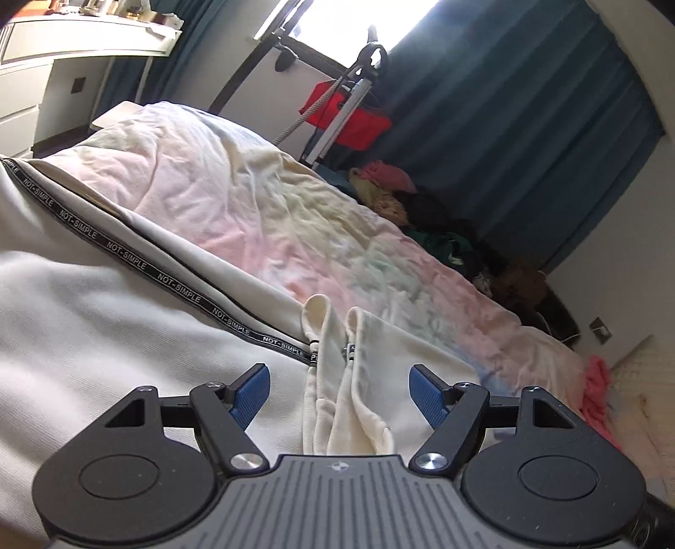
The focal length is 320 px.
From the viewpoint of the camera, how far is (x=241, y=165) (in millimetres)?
465

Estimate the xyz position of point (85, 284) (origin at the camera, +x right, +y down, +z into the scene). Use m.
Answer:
(-0.182, -0.007, 0.168)

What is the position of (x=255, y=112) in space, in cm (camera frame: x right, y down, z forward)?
(-47.6, -99.7, 147.3)

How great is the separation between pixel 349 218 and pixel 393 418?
42.4 centimetres

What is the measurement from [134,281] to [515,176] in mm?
1939

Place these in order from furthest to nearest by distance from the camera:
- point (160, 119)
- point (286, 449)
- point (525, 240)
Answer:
point (525, 240), point (160, 119), point (286, 449)

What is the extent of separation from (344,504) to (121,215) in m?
0.266

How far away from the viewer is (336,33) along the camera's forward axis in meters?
1.323

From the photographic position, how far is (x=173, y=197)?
1.064ft

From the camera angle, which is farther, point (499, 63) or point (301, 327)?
point (499, 63)

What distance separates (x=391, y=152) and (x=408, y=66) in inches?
19.48

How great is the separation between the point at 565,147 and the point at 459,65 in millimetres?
821

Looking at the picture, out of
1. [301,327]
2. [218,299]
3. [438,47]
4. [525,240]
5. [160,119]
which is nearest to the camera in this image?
[218,299]

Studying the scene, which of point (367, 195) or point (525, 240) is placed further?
point (525, 240)

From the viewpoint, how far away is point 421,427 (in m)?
0.290

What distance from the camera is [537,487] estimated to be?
4.5 centimetres

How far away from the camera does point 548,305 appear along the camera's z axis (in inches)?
65.28

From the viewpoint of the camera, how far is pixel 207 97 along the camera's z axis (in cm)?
141.8

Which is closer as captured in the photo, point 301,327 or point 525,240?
point 301,327

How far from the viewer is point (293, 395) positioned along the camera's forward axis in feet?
0.808

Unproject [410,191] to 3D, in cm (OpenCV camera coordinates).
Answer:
(34.2, -51.4, 149.5)

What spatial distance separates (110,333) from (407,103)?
1669 mm

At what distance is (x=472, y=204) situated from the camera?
1.684 metres
